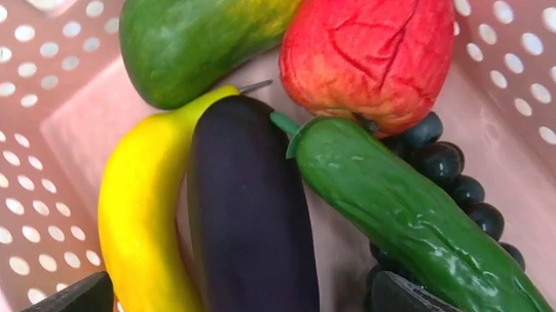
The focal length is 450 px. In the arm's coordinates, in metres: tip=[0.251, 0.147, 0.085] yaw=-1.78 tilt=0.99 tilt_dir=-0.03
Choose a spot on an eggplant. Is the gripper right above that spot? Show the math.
Eggplant: at (255, 268)
Where the gripper would land: (258, 278)
Offset right in the picture ≈ -0.002 m
Offset up in the picture ≈ 0.004 m
Picture right, in the arm's axes = (cos(yaw), sin(yaw)) = (cos(-1.78), sin(-1.78)) = (-0.208, -0.978)
Picture up, in the arm's axes = (-sin(yaw), cos(yaw)) = (0.978, -0.208)
Move = offset right · picture right + offset up · picture up = -0.002 · (-0.208, -0.978) + 0.004 · (0.978, -0.208) = (0.004, 0.001) m
Goal = tip + move = (0.251, 0.147) + (0.004, 0.001) = (0.255, 0.148) m
Distance to move = √(0.004² + 0.001²) = 0.004 m
Lined up (within 0.02 m)? 0.004 < 0.02, so yes
